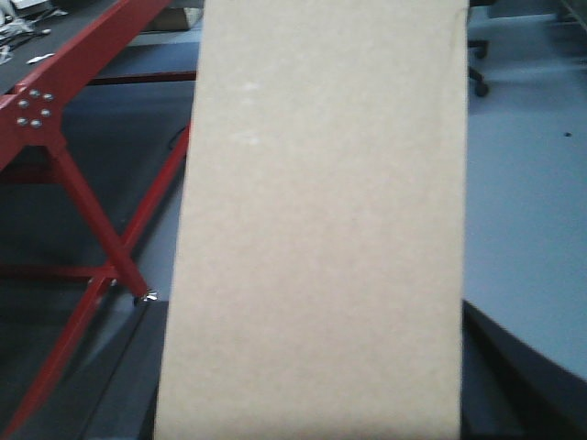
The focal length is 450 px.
what is distance of the cardboard box located at [321, 230] to the camera
In millimeters, please. Answer in a sentence.
The cardboard box located at [321, 230] has a depth from the camera of 81 millimetres.

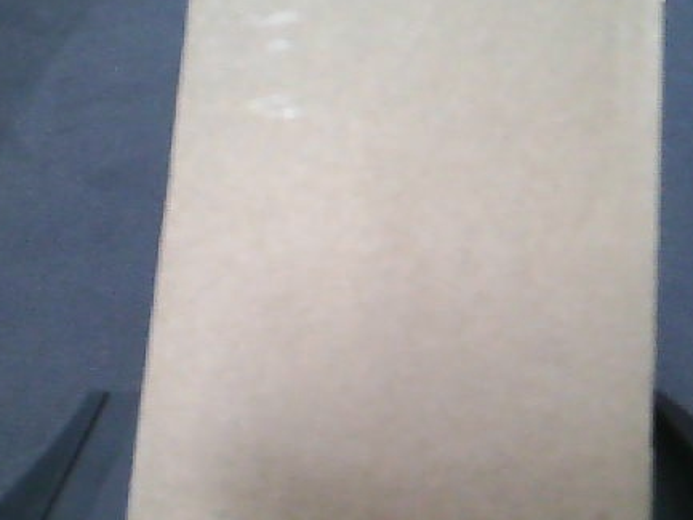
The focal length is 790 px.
what is distance of the plain tan cardboard box located at [399, 237] to the camera
In millimeters, please. Answer in a sentence.
The plain tan cardboard box located at [399, 237] has a depth from the camera of 79 millimetres.

